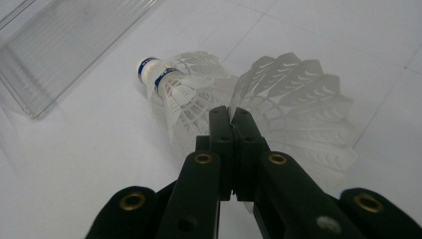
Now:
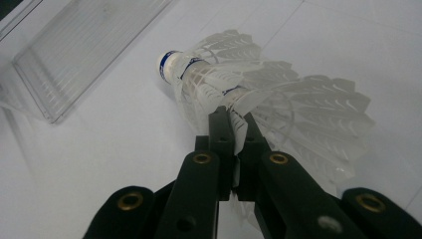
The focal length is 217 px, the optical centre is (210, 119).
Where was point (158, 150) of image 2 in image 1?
[138, 140]
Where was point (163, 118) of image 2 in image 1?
[143, 112]
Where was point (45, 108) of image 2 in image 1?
[25, 104]
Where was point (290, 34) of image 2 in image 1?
[252, 41]
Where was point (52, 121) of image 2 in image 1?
[33, 117]
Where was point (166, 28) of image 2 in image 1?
[146, 32]
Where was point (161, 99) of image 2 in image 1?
[141, 95]
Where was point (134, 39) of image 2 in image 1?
[115, 41]
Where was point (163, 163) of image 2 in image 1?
[143, 151]
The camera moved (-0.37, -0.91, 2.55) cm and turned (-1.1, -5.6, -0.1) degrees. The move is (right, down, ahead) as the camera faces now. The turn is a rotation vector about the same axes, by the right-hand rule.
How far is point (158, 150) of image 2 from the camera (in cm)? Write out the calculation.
Match in image 1: (138, 140)
Lens distortion: small
Without the rotation = (138, 140) rotated by (1.1, 5.6, 0.1) degrees = (161, 135)
Disparity in y = 135 − 150 = -15 px
Pixels from centre = 135 − 119 = 16 px
Depth = (focal length × move down − pixels from centre × move ahead) ÷ disparity = (217 × (-0.91) − 16 × 2.55) ÷ (-15) = (-197.47 − 40.8) ÷ (-15) = -238.27 ÷ (-15) = 15.9 cm
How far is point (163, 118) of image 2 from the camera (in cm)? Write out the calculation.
Match in image 1: (143, 112)
Lens distortion: small
Without the rotation = (143, 112) rotated by (1.1, 5.6, 0.1) degrees = (166, 108)
Disparity in y = 108 − 118 = -10 px
Pixels from centre = 108 − 119 = -11 px
Depth = (focal length × move down − pixels from centre × move ahead) ÷ disparity = (217 × (-0.91) − (-11) × 2.55) ÷ (-10) = (-197.47 − (-28.05)) ÷ (-10) = -169.42 ÷ (-10) = 16.9 cm
